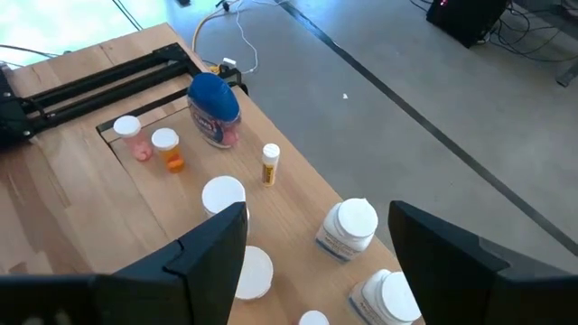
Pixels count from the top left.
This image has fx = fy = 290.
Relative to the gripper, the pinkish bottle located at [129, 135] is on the left.
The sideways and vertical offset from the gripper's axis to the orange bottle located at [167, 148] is 151 mm to the left and 43 mm down.
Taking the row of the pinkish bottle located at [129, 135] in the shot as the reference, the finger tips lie below it.
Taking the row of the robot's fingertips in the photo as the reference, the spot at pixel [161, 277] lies below it.
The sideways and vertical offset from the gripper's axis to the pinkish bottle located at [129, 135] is 193 mm to the left and 30 mm down.
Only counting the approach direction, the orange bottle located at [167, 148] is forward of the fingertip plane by 208 mm.
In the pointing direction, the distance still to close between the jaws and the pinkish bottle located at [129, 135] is 214 mm.
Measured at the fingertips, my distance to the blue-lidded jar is 249 mm.
